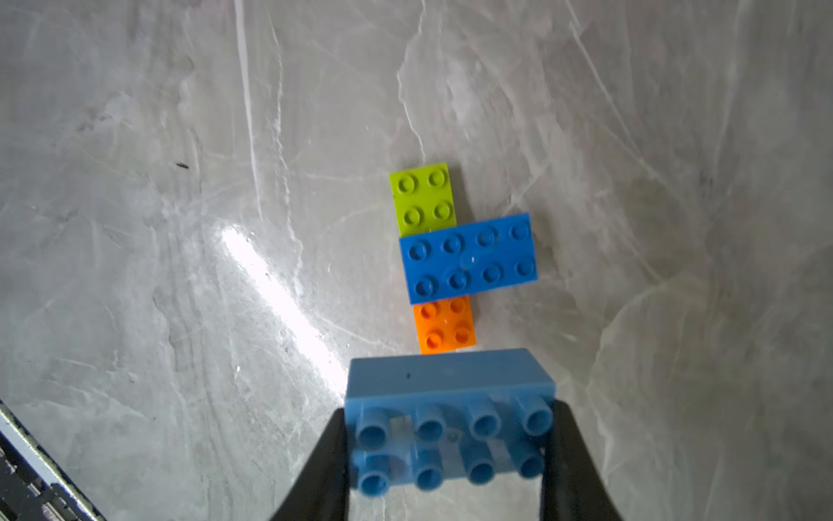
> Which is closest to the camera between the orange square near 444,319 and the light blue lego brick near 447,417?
the light blue lego brick
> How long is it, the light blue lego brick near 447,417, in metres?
0.059 metres
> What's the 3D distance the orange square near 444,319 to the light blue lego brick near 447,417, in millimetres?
78 millimetres
